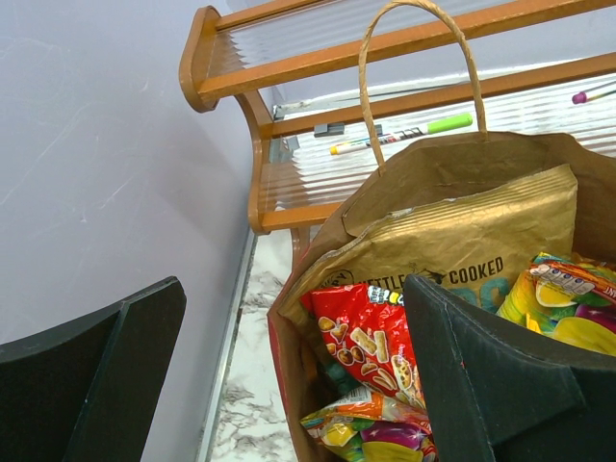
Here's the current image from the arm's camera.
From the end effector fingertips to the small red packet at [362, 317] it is 11.4 centimeters.
